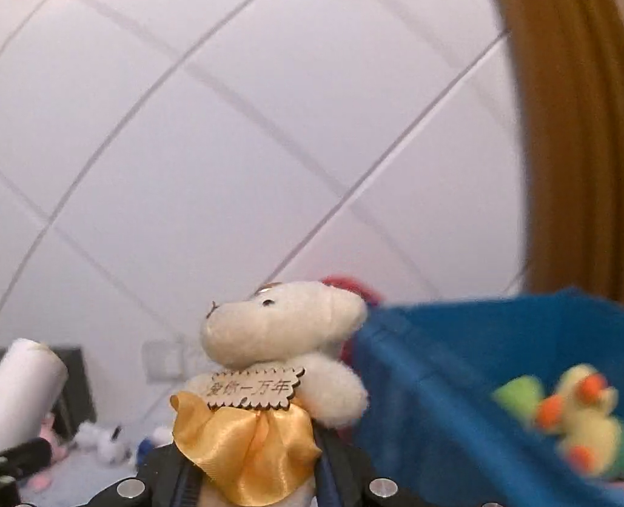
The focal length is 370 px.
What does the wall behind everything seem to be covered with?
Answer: Pale, glossy tiles or panels
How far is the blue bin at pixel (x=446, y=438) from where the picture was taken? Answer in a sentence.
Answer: Looking through the camera, the blue bin at pixel (x=446, y=438) is about 0.216 m away.
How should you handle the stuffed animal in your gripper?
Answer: Grip it gently, without snagging its fabric
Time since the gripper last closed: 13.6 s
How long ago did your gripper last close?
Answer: 13.6 s ago
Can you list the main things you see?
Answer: Plush toys, a blue bin, a white cylinder, a pale wall
